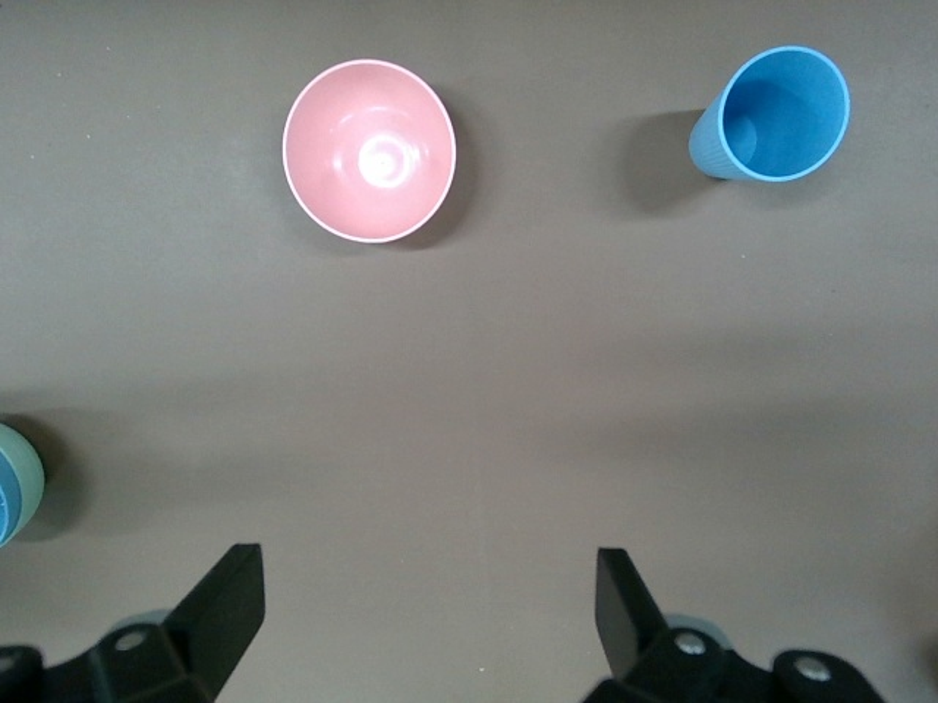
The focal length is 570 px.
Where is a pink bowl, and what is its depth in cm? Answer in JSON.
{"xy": [370, 142], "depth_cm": 47.4}
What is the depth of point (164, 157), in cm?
49.8
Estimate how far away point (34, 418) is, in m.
0.554
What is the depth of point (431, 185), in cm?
46.1
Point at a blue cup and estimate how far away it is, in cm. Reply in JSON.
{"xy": [777, 120], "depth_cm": 43.0}
